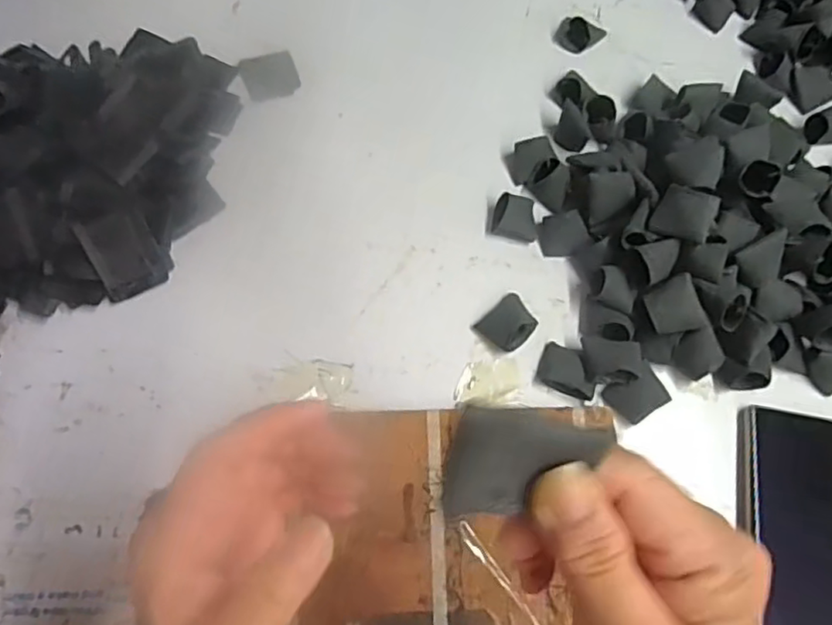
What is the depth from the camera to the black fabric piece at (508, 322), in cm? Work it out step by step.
Edge pixels: (485, 342), (525, 306)
Physical size across the line of sight ≈ 4.3 cm
Apparent size = √((525 - 485)² + (342 - 306)²) = 54 px
Focal length ≈ 620 px
Distance = focal length · physical size / apparent size = 620 · 4.3 / 54 = 49.4 cm
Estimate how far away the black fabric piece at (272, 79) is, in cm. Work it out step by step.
Edge pixels: (243, 83), (297, 71)
Physical size across the line of sight ≈ 5.3 cm
Apparent size = √((297 - 243)² + (83 - 71)²) = 55 px
Distance = focal length · physical size / apparent size = 620 · 5.3 / 55 = 59.7 cm
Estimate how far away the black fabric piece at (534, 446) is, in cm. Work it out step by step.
Edge pixels: (449, 444), (615, 444)
Physical size across the line of sight ≈ 4.6 cm
Apparent size = 615 - 449 = 166 px
Distance = focal length · physical size / apparent size = 620 · 4.6 / 166 = 17.2 cm
